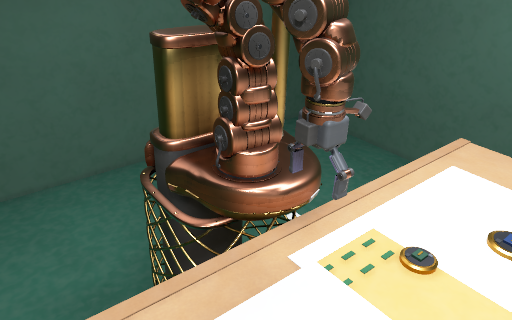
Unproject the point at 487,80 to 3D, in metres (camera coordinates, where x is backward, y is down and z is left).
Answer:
(-2.309, -0.456, -1.327)

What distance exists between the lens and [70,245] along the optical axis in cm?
194.0

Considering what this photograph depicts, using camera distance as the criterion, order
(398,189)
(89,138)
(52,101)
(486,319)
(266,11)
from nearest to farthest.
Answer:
(486,319), (398,189), (52,101), (89,138), (266,11)

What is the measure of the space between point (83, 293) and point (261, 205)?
1.13m

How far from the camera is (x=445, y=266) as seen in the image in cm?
84.9

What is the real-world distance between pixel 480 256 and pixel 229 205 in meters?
0.57

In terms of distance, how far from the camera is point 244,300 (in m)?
0.75

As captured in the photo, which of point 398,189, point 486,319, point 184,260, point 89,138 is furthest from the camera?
point 89,138

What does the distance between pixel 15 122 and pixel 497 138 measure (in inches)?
105.89

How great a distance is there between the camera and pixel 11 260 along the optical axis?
1.84 meters

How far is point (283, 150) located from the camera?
1.12 meters

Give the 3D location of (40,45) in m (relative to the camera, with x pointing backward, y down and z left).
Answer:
(-2.059, -0.585, 1.102)

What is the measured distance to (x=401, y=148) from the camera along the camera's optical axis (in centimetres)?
288.2

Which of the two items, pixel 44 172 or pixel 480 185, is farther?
pixel 44 172

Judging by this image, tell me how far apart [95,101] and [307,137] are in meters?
2.02

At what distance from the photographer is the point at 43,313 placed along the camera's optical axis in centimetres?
158.4

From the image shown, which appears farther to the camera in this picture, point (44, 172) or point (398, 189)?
point (44, 172)

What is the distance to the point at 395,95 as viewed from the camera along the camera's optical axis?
280.4 cm

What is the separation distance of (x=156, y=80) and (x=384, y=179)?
2.262 feet

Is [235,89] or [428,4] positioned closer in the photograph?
[235,89]

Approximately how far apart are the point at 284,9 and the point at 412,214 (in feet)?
2.18

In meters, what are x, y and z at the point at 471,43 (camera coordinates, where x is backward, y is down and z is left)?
(-2.323, -0.672, -1.243)

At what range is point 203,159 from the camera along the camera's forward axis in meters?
1.05
